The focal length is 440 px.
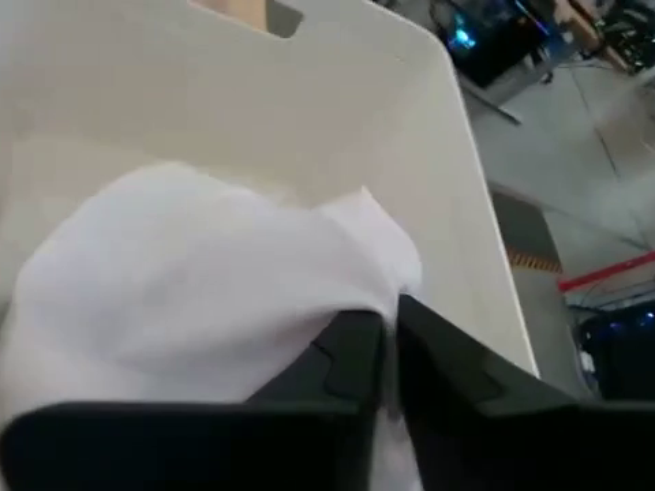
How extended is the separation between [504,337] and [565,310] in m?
2.866

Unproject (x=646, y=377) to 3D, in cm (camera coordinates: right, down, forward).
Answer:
(169.1, 69.8, 229.5)

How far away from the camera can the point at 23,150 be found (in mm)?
357

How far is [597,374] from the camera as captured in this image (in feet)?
8.263

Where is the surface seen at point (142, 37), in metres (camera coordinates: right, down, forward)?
(-0.127, -0.143, 0.308)

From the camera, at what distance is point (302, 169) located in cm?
44.0

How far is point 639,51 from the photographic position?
2.660 m

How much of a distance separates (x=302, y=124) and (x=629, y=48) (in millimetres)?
3101

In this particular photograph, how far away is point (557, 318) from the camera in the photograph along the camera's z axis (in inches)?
104.00

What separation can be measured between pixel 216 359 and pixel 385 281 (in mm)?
49

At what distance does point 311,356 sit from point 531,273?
9.486 ft

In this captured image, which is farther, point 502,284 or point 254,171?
point 254,171

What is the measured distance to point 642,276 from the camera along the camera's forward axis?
8.712 ft

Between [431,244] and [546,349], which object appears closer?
[431,244]

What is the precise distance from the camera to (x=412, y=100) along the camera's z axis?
13.81 inches

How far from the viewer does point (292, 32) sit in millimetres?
321

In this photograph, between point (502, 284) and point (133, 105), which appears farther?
point (133, 105)
